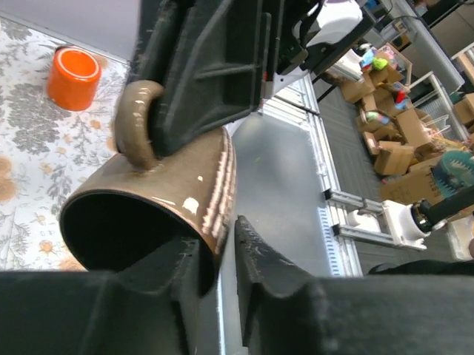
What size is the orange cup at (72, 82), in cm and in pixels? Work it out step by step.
Physical size ≈ 11.6 cm
Edges: (65, 109), (81, 50)
Size in the image = √((81 - 65)² + (109 - 50)²) = 61 px
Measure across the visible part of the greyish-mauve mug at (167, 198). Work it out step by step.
Physical size ≈ 5.4 cm
Edges: (103, 165), (227, 230)
Size in the image = √((227 - 103)² + (230 - 165)²) = 140 px
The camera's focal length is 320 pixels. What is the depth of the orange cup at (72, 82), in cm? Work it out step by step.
Distance = focal length · physical size / size in the image = 320 · 11.6 / 61 = 60.9 cm
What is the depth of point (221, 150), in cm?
14.8
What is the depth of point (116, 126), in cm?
10.7
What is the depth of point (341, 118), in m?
3.036
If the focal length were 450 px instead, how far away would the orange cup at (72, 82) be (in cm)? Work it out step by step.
Distance = focal length · physical size / size in the image = 450 · 11.6 / 61 = 85.6 cm
